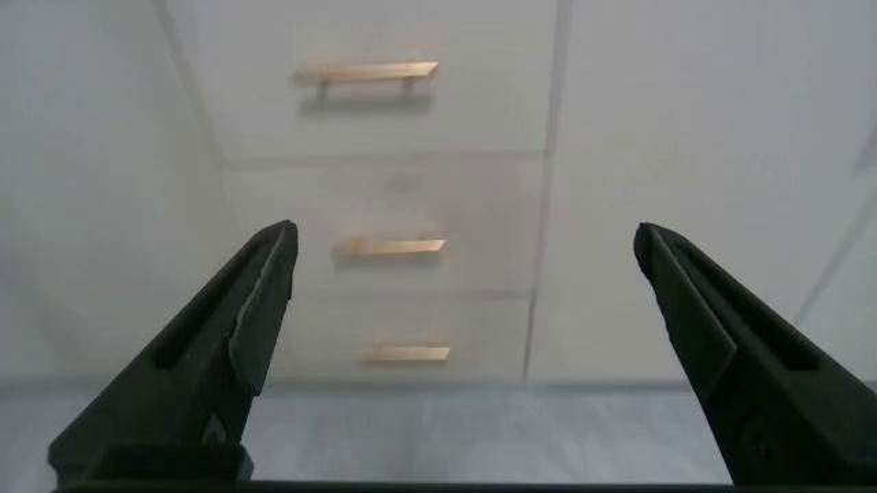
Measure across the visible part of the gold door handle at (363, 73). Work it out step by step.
True size ~ 15.0 cm
Endpoints: (293, 76), (433, 71)
Size in the image = sqrt((433 - 293)**2 + (76 - 71)**2) = 140 px
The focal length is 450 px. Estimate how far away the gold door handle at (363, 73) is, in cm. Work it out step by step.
Distance from the camera = focal length * true size / size in the image = 450 * 15.0 / 140 = 48.2 cm
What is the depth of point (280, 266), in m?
0.118
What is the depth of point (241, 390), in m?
0.095
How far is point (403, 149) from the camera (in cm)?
53.3
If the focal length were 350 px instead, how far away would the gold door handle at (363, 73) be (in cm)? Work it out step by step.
Distance from the camera = focal length * true size / size in the image = 350 * 15.0 / 140 = 37.5 cm
